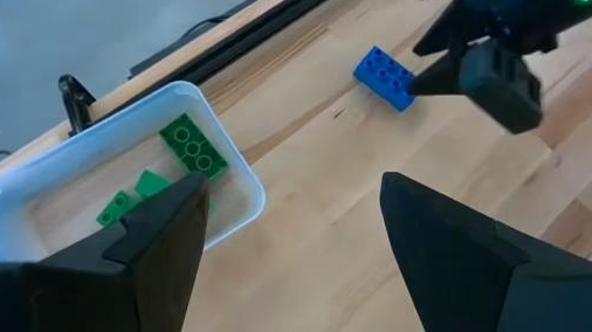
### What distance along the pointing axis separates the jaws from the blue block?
Roughly 27.6 centimeters ahead of the tips.

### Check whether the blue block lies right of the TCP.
yes

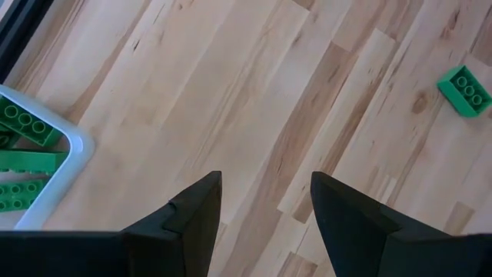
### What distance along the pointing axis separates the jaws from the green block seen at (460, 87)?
Roughly 24.1 centimeters ahead of the tips.

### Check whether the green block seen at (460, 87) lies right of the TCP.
yes

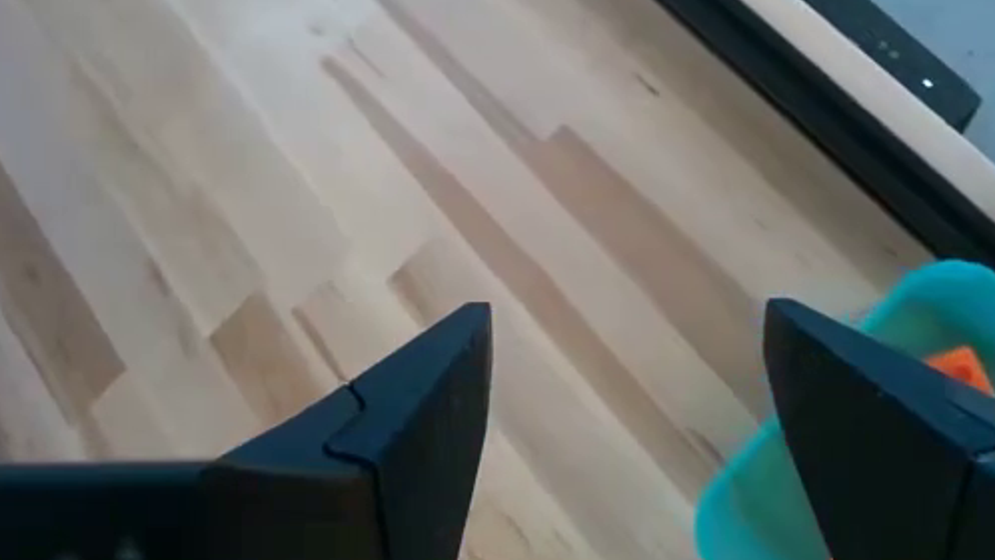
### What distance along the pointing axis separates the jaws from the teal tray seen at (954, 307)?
Roughly 12.1 centimeters ahead of the tips.

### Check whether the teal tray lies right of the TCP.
yes

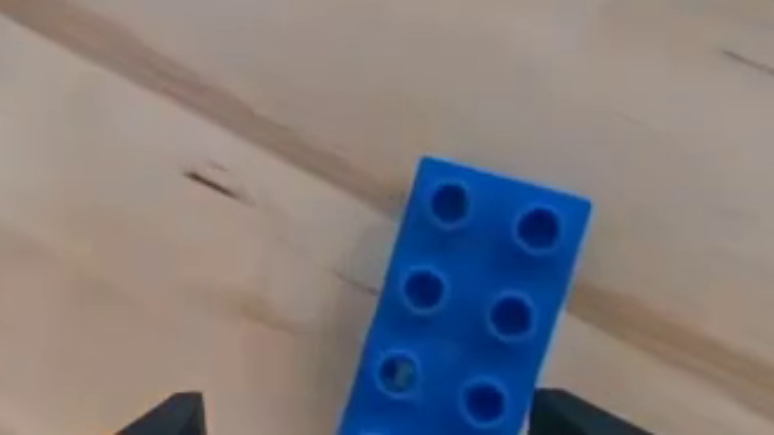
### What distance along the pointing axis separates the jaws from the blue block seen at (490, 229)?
Roughly 3.6 centimeters ahead of the tips.

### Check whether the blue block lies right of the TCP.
yes

